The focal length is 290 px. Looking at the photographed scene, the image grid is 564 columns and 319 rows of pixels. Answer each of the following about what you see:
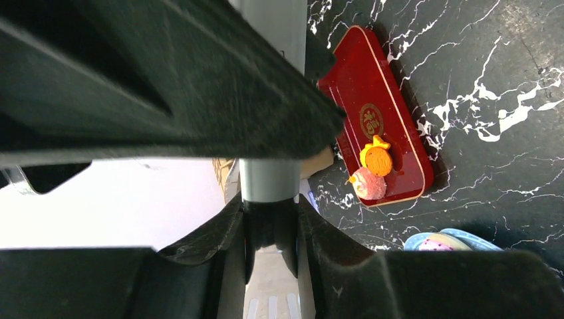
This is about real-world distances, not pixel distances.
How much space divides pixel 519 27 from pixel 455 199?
17.6cm

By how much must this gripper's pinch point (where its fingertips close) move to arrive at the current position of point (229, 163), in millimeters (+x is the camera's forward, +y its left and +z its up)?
(348, 80, 15)

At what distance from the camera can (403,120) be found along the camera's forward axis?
34.1 cm

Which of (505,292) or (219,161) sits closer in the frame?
(505,292)

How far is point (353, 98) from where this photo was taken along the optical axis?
45.3cm

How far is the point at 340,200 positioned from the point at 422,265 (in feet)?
1.886

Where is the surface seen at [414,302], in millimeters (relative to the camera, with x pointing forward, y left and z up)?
(30, -14, -15)

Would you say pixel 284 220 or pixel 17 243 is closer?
pixel 284 220

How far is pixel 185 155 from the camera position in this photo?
0.207ft

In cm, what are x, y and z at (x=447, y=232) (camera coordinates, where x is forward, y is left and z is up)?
(31.4, -18.9, -7.7)

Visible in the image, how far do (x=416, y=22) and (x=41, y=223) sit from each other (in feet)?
2.700

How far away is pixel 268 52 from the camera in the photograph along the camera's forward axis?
0.168 feet

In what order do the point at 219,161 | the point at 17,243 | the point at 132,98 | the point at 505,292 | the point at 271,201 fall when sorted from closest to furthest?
the point at 505,292 < the point at 132,98 < the point at 271,201 < the point at 219,161 < the point at 17,243

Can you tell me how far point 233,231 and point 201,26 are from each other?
6.3 cm

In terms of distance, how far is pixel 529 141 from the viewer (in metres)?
0.234

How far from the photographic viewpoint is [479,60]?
25.4cm

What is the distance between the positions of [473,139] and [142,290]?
32.5 centimetres

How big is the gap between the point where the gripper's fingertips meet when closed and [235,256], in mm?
64

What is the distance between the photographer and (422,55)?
31.2 centimetres

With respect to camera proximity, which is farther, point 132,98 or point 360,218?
point 360,218

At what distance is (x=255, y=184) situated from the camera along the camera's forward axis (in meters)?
0.100

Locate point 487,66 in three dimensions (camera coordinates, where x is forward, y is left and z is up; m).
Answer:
(0.250, -0.185, 0.084)

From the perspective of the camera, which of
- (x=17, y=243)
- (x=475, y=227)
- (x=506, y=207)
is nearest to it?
(x=506, y=207)

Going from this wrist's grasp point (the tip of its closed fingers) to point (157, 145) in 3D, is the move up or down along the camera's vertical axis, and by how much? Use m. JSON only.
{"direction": "up", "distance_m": 0.021}

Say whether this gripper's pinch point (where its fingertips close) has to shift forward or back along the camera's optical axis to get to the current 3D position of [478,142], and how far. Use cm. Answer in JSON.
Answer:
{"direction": "forward", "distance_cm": 12.6}

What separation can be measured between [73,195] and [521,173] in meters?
0.818

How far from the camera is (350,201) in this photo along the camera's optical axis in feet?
1.822
